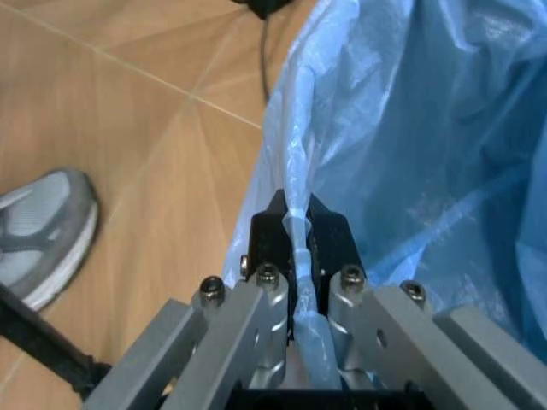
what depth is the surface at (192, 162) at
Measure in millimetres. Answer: 404 mm
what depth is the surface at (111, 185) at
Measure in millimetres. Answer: 381 mm
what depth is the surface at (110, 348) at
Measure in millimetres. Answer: 284 mm
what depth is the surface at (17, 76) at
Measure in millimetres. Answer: 480 mm
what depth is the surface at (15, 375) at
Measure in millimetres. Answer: 273 mm
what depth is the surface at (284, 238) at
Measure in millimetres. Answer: 103 mm
